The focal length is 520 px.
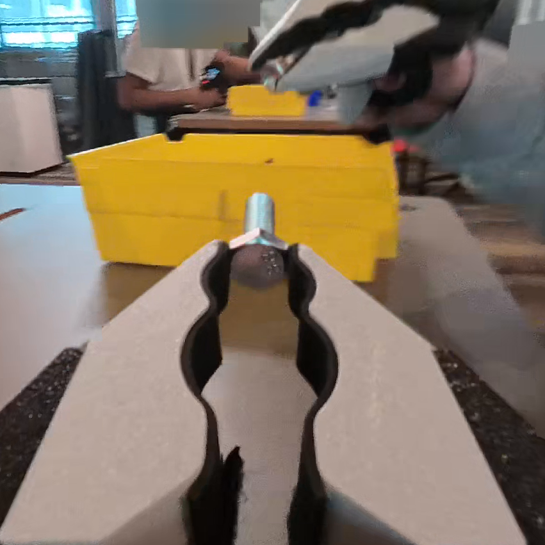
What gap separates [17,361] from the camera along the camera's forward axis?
33.5 cm

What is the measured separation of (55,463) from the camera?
71 millimetres

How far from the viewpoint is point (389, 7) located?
0.322 metres

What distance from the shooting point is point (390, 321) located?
103 millimetres

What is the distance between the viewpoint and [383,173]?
40.8 cm

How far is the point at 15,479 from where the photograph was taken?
0.068m

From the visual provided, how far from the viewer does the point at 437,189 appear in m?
3.871

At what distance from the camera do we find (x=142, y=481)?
0.225 ft

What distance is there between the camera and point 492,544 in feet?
0.206
